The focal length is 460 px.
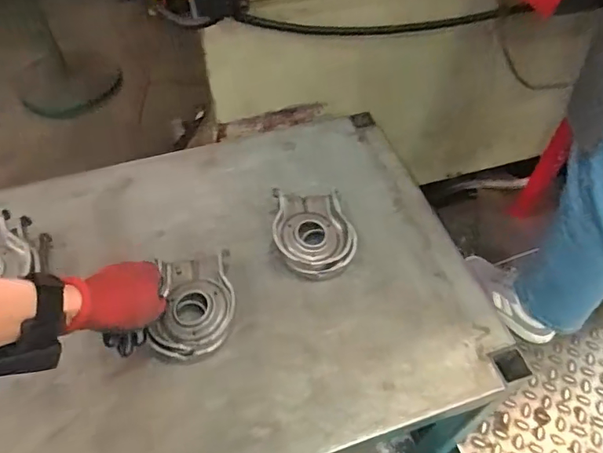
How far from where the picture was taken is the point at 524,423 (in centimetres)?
91.4

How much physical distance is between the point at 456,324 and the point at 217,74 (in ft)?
1.711

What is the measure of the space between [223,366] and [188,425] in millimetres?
74

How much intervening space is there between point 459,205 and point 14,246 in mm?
1065

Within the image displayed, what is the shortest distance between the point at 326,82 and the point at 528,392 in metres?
0.746

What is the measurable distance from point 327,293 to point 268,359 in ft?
0.368

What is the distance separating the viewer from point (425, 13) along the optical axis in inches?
29.48

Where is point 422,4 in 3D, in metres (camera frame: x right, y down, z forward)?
(0.193, -0.352, 0.732)

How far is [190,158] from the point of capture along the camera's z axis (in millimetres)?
748

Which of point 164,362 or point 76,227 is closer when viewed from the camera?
point 164,362

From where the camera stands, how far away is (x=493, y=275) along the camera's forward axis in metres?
1.038

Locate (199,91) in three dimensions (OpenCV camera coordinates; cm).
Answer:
(-44.7, -59.4, 205.2)

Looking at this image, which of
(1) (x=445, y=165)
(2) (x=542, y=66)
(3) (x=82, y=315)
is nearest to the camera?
(3) (x=82, y=315)

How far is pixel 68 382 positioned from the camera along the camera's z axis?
528 millimetres

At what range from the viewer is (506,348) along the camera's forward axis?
0.554 metres

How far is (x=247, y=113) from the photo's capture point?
82.7 centimetres

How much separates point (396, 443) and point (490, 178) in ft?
2.363

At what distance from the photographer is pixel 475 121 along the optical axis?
1017 millimetres

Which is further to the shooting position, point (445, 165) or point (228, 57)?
point (445, 165)

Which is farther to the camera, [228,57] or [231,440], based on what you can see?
[228,57]

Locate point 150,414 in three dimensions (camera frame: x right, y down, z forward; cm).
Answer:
(-16.3, 20.3, 50.3)

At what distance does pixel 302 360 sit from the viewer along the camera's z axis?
0.547 metres

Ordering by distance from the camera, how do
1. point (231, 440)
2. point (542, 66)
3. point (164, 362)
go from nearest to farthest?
1. point (231, 440)
2. point (164, 362)
3. point (542, 66)
